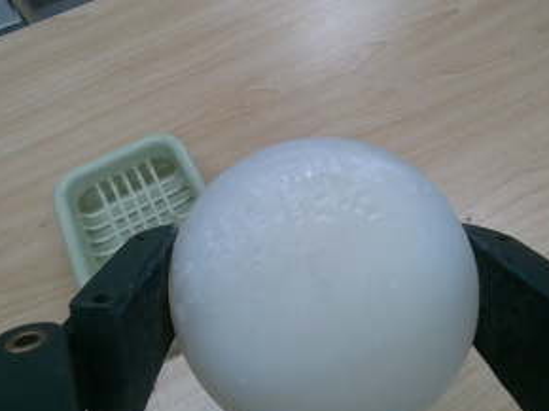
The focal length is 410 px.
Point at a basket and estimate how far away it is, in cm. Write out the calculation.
Pixel: (129, 201)
Edge pixels: (63, 238), (188, 153)
Apparent span = √((188 - 63)² + (238 - 153)²) = 151 px
Actual span ≈ 8.6 cm
Distance = focal length × actual span / apparent span = 410 × 8.6 / 151 = 23.4 cm
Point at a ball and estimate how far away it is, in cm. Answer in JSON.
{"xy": [324, 288], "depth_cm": 7.3}
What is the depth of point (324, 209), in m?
0.08
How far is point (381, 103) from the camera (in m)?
0.30
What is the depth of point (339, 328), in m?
0.07
